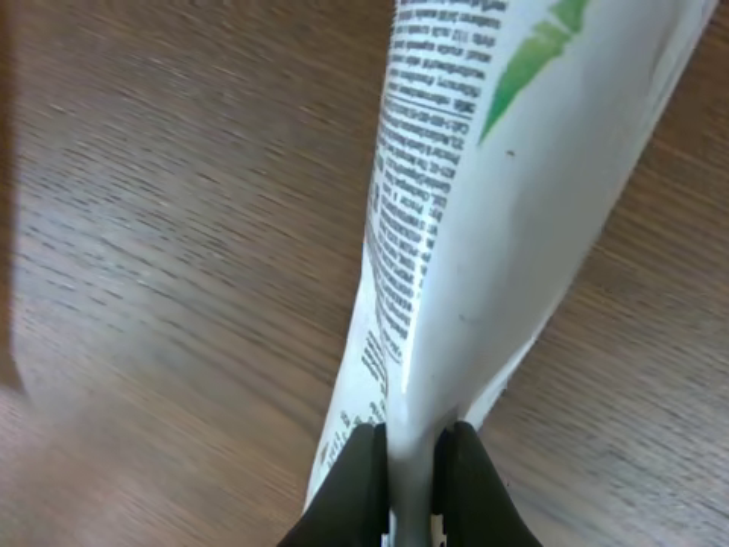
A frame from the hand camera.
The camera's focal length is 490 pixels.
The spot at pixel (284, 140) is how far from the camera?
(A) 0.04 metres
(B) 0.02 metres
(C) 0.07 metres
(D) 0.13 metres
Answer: (D)
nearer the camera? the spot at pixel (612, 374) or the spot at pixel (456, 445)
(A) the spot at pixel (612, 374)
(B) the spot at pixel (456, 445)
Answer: (B)
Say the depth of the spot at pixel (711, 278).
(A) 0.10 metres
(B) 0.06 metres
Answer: (A)
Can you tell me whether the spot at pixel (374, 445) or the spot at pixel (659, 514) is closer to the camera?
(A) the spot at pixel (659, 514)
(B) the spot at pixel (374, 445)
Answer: (B)
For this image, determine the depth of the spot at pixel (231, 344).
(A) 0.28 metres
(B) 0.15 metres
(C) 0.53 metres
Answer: (B)
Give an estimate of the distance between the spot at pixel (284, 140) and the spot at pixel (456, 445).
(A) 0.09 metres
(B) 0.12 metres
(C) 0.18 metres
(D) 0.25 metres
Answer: (A)
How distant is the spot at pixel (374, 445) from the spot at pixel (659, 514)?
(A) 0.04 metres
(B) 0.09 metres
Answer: (B)
